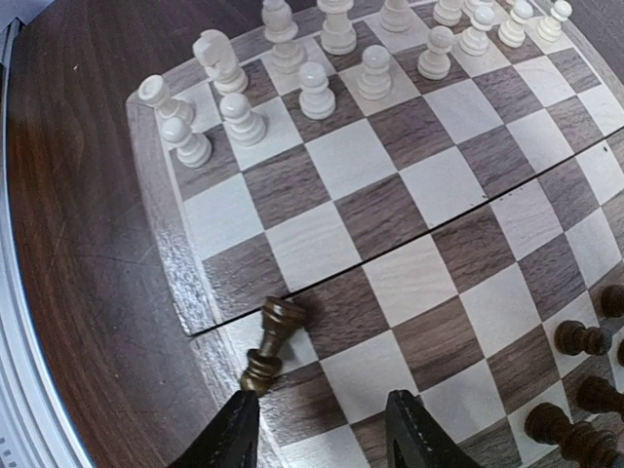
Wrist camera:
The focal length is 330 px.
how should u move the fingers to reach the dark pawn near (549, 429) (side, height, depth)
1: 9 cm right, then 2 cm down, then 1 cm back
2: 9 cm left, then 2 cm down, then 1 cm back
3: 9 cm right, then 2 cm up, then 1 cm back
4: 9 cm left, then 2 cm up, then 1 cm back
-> 1
